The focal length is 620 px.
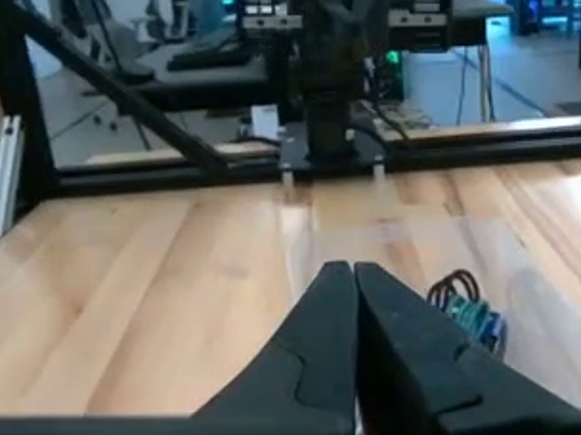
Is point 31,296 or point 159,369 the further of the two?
point 31,296

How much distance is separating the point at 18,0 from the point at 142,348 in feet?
1.49

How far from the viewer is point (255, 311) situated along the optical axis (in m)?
0.48

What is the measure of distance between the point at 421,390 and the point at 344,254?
0.48 metres

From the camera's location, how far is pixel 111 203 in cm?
73.5

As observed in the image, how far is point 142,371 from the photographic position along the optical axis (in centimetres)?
42.4

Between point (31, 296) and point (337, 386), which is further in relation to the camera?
point (31, 296)

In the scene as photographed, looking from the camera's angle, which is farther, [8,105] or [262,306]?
[8,105]

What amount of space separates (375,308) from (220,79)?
105.1 centimetres

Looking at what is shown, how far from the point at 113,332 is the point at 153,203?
0.27 m

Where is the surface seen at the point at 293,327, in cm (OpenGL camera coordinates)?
(0.0, -1.4, -7.9)

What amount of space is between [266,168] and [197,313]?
0.30m

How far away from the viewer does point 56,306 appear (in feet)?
1.71

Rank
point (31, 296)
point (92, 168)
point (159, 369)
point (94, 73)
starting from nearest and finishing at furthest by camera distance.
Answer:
point (159, 369) → point (31, 296) → point (94, 73) → point (92, 168)

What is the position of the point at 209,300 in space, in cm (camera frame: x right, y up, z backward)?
(-6.5, -6.6, -50.1)

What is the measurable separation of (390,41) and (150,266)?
0.969 ft

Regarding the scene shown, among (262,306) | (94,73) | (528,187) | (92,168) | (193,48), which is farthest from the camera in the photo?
(193,48)

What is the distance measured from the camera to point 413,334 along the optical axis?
0.08m

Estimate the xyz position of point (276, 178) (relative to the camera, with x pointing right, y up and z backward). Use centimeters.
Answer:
(-1.7, 4.8, -74.5)

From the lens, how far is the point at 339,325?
0.262 feet

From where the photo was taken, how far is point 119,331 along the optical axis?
47.3cm

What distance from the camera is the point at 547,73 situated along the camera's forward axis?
15.202 ft

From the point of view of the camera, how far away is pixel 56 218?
706mm
